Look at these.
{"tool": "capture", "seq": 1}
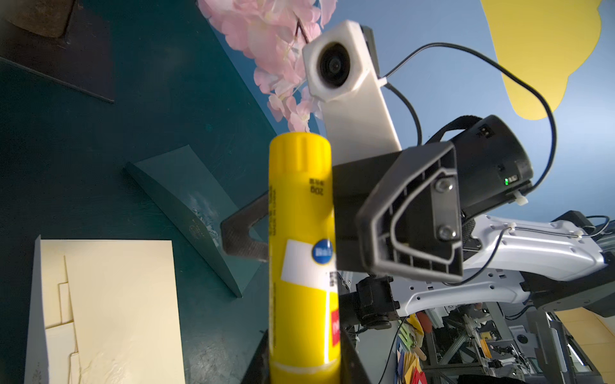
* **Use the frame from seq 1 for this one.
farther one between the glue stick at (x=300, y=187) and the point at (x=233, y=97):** point at (x=233, y=97)
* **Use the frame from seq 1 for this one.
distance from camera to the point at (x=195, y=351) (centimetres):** 24.8
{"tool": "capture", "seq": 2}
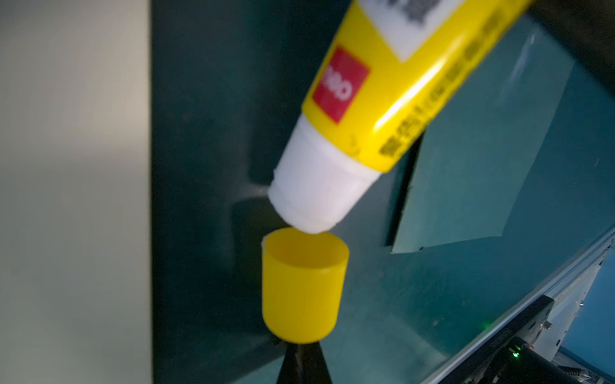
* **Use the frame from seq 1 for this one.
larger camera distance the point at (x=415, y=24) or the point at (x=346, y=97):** point at (x=415, y=24)
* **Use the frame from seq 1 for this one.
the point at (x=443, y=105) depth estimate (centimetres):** 51.2
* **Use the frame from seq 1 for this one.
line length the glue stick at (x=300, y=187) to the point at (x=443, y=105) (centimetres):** 59.0
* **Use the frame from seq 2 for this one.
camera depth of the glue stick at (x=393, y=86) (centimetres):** 4.4
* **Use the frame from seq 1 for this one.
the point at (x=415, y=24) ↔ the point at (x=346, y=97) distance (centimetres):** 49.3
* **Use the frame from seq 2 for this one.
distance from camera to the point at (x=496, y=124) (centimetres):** 10.3
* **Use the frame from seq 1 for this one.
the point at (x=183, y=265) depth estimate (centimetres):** 27.2
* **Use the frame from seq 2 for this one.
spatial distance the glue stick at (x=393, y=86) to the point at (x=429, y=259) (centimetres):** 11.0
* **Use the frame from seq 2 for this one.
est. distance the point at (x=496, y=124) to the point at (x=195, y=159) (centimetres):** 13.3
